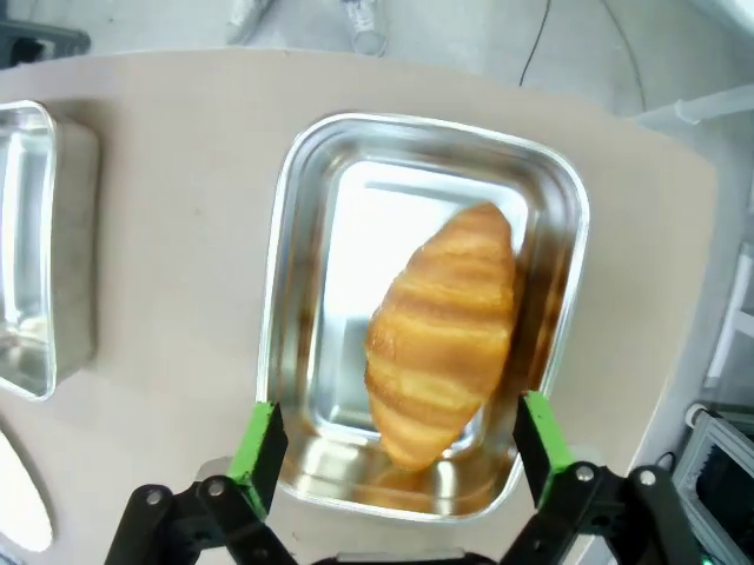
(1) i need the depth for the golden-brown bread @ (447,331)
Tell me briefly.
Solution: In camera coordinates, the golden-brown bread @ (447,331) has a depth of 0.185 m.
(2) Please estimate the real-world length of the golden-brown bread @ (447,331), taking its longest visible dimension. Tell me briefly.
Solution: The estimate for the length of the golden-brown bread @ (447,331) is 0.127 m.
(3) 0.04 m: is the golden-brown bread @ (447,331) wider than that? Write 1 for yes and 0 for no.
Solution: 1
